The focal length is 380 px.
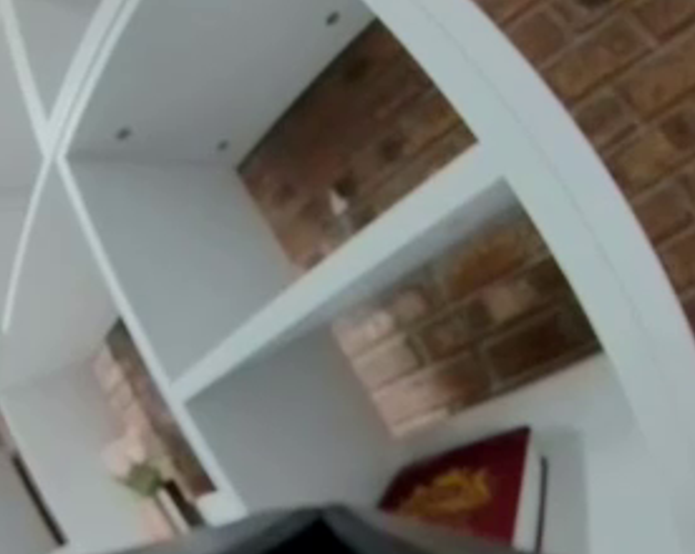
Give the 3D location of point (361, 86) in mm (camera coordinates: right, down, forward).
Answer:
(20, -252, 482)

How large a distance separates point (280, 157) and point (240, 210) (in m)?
0.148

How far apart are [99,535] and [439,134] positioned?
1049 millimetres

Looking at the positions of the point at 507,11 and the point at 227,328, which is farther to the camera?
the point at 507,11

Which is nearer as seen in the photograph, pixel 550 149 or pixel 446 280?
pixel 550 149

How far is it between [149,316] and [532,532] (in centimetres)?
33.8

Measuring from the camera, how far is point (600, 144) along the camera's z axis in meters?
0.369

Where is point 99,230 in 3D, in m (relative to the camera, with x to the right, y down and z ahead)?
(-0.206, -0.043, 0.280)

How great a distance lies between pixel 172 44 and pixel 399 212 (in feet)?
0.815

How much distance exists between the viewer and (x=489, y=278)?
0.446m

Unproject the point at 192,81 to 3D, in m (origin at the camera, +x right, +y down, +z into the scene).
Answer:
(-0.137, -0.181, 0.313)

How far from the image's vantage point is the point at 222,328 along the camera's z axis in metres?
0.325

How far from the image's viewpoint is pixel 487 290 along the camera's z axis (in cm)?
44.9

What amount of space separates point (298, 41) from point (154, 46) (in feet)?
0.476

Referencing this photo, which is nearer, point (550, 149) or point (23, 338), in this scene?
point (550, 149)

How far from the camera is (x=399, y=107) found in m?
0.465

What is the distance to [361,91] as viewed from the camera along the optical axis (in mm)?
483

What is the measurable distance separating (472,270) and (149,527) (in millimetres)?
911

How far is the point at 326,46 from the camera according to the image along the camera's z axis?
1.224ft

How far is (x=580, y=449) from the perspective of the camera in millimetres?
311

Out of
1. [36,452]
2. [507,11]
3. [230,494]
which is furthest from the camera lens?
[36,452]

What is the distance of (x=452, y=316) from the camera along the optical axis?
474 mm

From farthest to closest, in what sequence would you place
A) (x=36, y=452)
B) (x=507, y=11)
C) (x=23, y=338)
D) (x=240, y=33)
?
1. (x=36, y=452)
2. (x=23, y=338)
3. (x=507, y=11)
4. (x=240, y=33)
